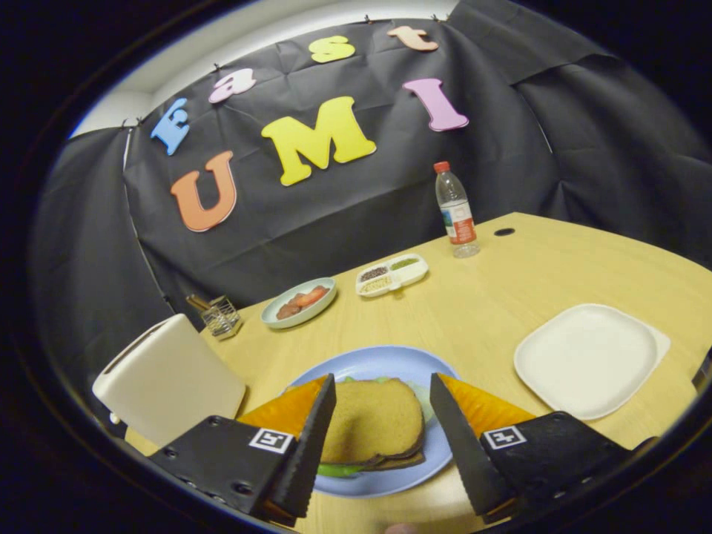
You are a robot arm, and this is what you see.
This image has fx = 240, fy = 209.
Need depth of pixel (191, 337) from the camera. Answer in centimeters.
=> 24 centimeters
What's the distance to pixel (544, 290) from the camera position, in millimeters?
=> 263 millimeters
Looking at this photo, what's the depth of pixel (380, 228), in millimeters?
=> 820 millimeters
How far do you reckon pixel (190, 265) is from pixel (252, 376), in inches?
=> 28 inches
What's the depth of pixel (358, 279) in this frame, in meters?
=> 0.59 meters
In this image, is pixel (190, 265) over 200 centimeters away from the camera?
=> No
